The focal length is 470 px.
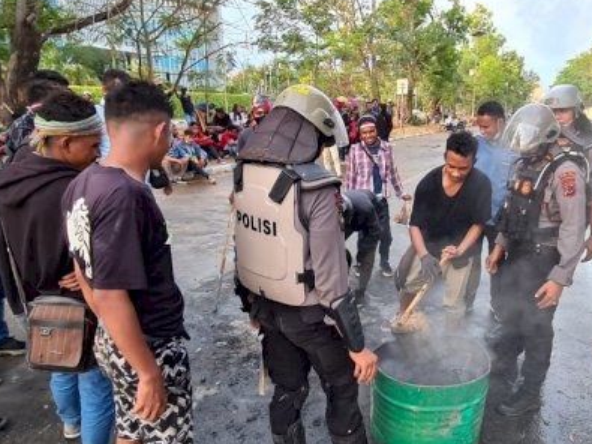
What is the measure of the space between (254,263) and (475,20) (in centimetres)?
3977

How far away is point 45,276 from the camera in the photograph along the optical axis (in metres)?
2.35

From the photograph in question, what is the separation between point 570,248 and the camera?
268 centimetres

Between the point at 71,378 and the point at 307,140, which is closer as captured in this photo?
the point at 307,140

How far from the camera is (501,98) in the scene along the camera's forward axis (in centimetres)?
6669

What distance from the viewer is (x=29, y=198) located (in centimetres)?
230

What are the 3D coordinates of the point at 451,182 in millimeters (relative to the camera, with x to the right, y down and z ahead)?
(1150, -287, 3310)

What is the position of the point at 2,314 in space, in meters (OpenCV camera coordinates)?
(-2.33, 0.78, 4.35)

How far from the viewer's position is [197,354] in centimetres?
417

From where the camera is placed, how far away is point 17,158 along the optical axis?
3080 millimetres

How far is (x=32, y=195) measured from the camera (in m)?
2.30

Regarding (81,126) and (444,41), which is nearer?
(81,126)

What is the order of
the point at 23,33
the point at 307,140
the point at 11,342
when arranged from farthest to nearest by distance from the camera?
the point at 23,33, the point at 11,342, the point at 307,140

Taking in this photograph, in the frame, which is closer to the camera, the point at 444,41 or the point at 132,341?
the point at 132,341

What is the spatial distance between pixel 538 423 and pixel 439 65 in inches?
1359

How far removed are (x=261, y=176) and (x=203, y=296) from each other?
3.64 metres

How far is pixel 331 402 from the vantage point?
2391 millimetres

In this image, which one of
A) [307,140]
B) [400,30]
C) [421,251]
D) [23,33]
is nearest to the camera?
[307,140]

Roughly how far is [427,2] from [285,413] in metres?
33.7

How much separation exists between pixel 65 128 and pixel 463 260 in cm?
275

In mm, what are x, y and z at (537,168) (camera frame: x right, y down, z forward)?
(1630, -361, 2966)

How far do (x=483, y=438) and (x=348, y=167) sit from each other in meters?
3.57

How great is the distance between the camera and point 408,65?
104ft
